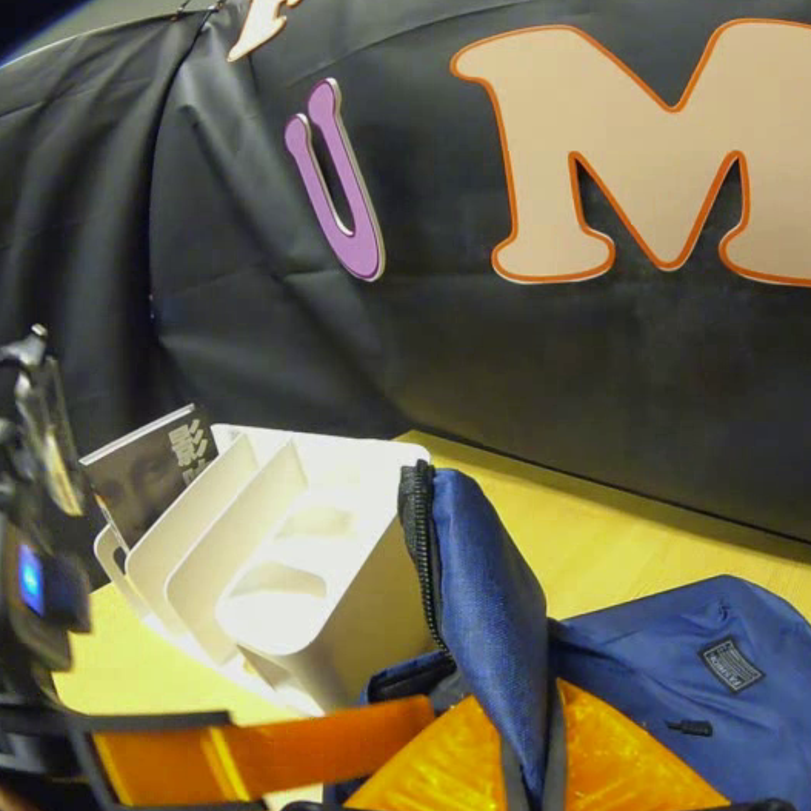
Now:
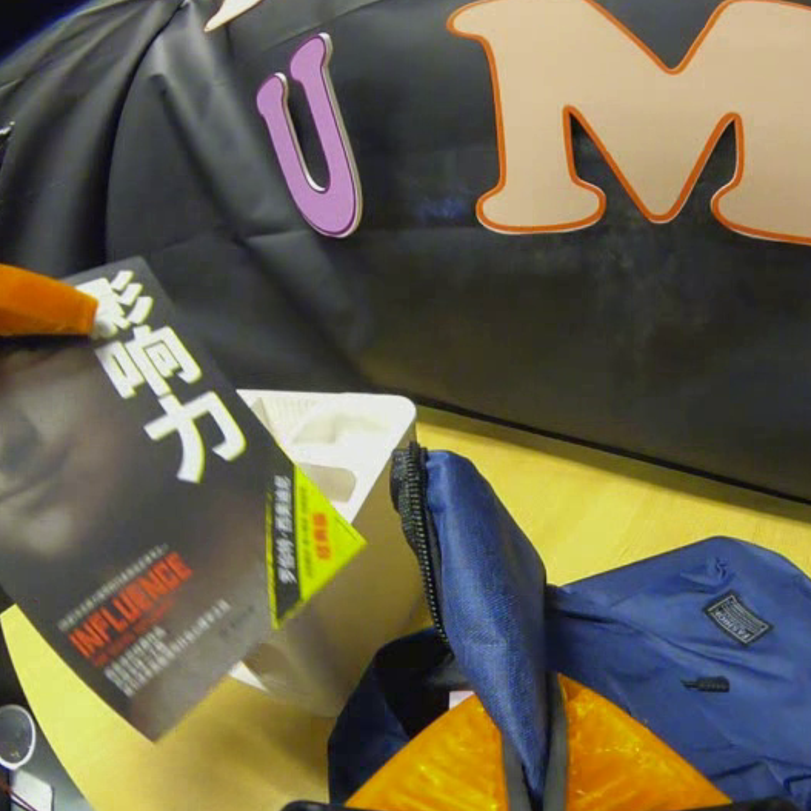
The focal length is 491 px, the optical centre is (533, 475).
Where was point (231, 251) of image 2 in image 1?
[271, 288]
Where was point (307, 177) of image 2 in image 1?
[336, 220]
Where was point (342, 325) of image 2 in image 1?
[377, 365]
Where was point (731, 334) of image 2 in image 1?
[745, 380]
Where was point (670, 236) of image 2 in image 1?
[680, 282]
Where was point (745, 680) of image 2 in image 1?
[729, 727]
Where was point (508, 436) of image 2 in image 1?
[537, 476]
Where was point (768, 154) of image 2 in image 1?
[775, 194]
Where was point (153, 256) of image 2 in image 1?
[197, 290]
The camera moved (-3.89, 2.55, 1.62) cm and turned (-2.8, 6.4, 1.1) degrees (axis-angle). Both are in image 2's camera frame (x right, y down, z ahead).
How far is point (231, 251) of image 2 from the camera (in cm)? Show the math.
Same point in image 1: (271, 288)
Lens distortion: too large to triangulate
Depth ≈ 62.5 cm
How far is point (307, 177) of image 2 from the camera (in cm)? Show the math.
Same point in image 1: (336, 220)
Lens distortion: too large to triangulate
Depth ≈ 47.6 cm
